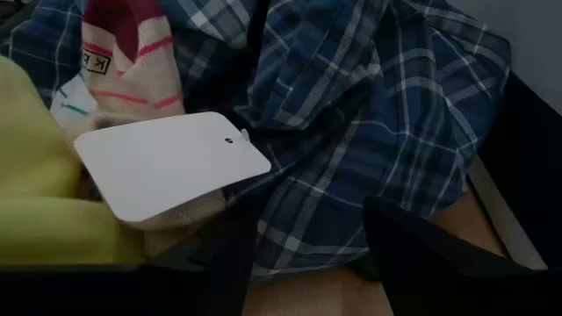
Input: What is the depth value of the plaid cloth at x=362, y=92? Answer in millimeters. A rough figure will do. Leave out the unit.
Output: 128
Input: teleop check: sideways distance from claw to the plaid cloth? Answer in millimeters. A rough figure will do.
Output: 25 to the right
